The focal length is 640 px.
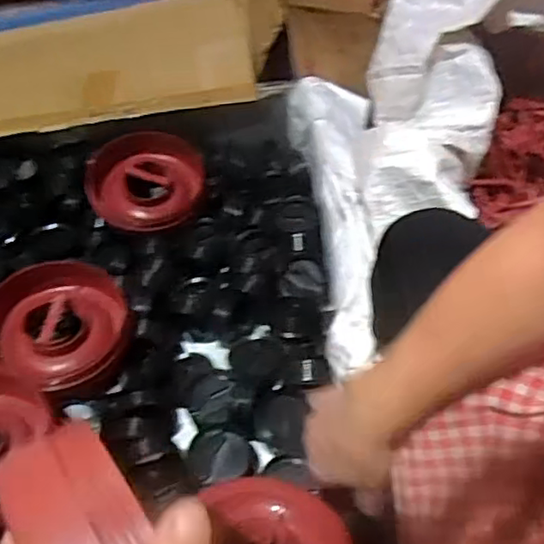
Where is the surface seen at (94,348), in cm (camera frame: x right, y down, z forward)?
(-19.0, 8.2, 67.4)

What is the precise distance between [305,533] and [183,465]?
175 mm

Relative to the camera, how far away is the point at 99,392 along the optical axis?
2.310 feet

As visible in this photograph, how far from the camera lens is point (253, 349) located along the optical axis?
0.770m

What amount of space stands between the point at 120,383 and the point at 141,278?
0.559 feet

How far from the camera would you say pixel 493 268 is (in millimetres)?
389

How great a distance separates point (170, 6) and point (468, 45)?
1.613ft

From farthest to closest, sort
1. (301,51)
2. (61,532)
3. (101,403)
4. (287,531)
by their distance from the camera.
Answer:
1. (301,51)
2. (101,403)
3. (287,531)
4. (61,532)

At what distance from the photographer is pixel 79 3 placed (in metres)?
1.010

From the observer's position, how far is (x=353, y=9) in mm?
834

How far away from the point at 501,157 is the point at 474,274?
351 mm

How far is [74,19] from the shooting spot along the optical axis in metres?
1.001

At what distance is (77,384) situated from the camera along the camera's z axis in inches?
26.04

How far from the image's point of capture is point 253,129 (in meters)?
1.006

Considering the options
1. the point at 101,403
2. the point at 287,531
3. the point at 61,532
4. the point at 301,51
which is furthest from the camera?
the point at 301,51

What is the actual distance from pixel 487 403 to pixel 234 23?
752mm

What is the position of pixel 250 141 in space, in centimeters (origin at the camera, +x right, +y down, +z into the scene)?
(-3.4, -21.0, 103.0)

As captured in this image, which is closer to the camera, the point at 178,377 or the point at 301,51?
the point at 178,377

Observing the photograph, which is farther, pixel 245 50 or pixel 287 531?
pixel 245 50

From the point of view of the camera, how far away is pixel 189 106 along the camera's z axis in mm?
937

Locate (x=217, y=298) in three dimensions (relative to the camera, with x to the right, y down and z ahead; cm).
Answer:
(-6.8, 3.3, 78.8)

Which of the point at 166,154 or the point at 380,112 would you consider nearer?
the point at 380,112

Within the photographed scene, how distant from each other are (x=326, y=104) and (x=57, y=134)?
39.2 cm
